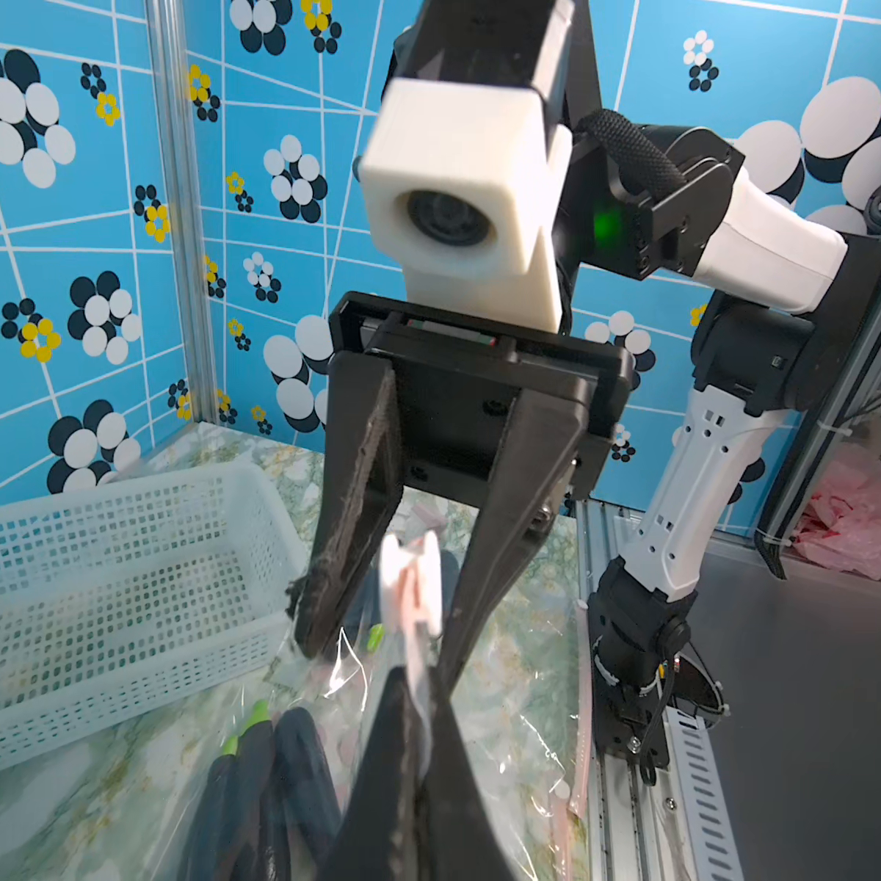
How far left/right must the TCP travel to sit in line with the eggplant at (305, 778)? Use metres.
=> Left 0.086 metres
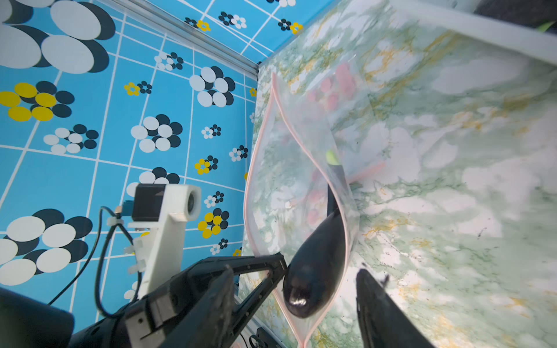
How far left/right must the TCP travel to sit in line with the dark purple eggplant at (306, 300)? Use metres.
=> Right 0.012 metres
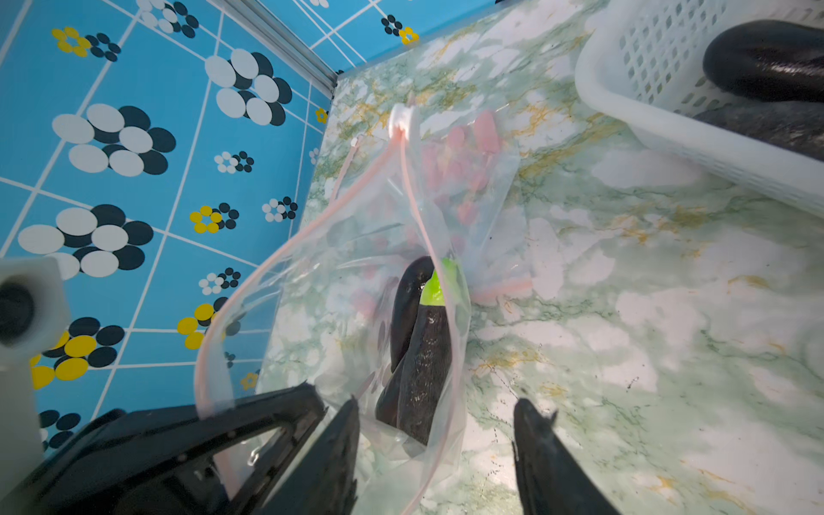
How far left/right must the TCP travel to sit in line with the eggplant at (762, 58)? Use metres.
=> Right 0.240 metres
